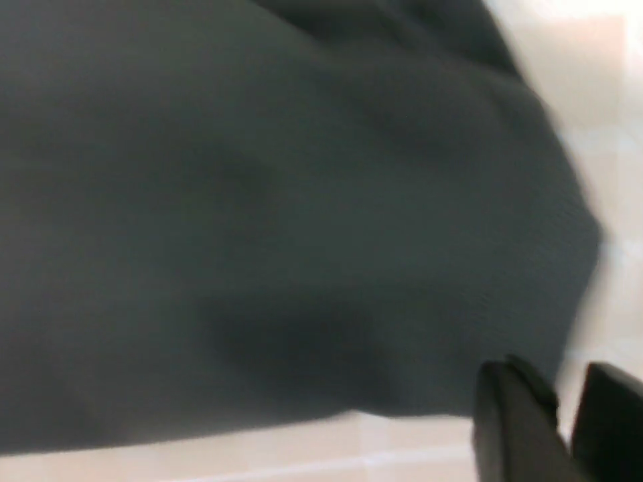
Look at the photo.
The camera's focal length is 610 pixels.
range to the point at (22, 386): 21 centimetres.
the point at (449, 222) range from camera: 19 centimetres.
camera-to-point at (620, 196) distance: 20 centimetres.
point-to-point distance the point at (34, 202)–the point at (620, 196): 18 centimetres.
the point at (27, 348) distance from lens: 21 centimetres.
